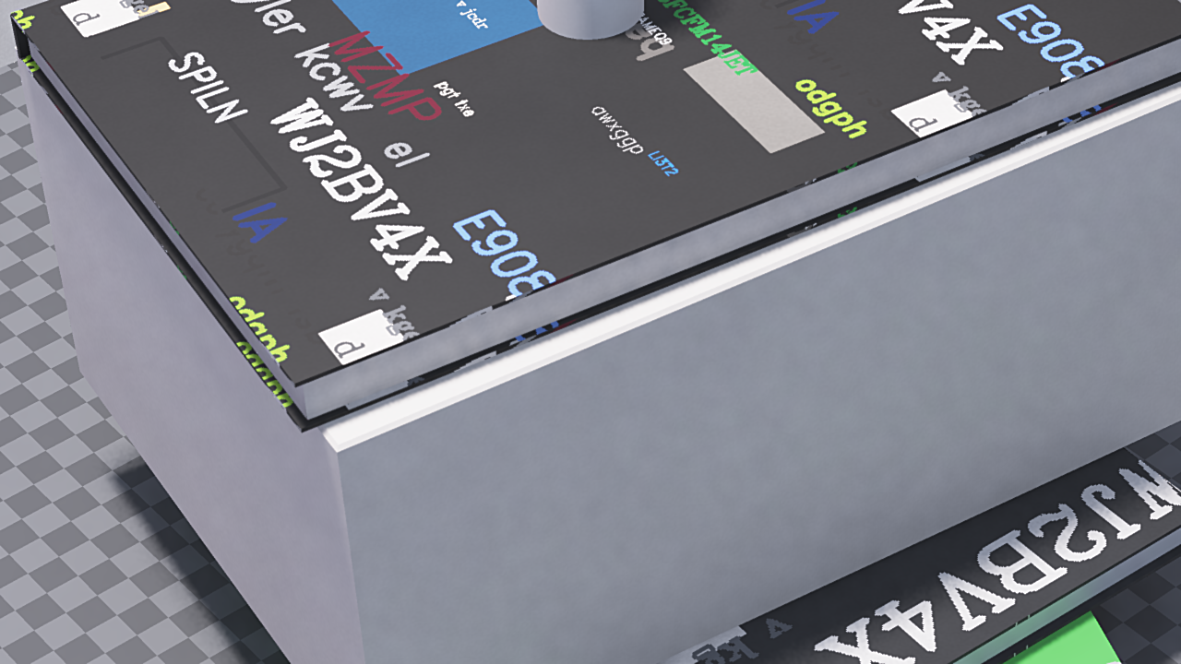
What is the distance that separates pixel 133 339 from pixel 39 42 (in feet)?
0.215

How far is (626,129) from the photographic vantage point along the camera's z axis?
23.66 inches

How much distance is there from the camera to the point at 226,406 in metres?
0.609

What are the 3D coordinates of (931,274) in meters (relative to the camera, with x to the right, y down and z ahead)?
(0.066, -0.011, 0.611)

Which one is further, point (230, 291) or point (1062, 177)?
point (1062, 177)

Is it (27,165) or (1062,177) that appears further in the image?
(27,165)

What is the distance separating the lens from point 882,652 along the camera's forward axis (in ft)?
2.082

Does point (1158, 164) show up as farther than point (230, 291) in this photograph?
Yes

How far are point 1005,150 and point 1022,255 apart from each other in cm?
2.4

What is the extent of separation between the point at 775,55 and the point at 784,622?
11.6 centimetres

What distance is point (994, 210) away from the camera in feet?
2.002

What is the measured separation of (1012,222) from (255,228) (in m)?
0.147

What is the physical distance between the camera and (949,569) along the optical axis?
2.137ft

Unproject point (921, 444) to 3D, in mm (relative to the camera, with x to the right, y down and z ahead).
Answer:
(67, 23, 639)

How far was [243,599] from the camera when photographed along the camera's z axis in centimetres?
70.0

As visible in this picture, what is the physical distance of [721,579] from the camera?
630 millimetres

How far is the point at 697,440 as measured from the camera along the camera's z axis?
0.603 meters

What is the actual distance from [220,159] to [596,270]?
0.079 metres

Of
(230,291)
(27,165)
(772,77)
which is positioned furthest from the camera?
(27,165)

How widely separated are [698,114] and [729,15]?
33 mm

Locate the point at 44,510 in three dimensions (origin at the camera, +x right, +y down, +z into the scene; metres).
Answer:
(-0.125, 0.041, 0.725)

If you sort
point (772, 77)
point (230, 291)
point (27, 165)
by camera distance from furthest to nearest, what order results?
1. point (27, 165)
2. point (772, 77)
3. point (230, 291)

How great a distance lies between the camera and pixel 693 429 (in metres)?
0.600
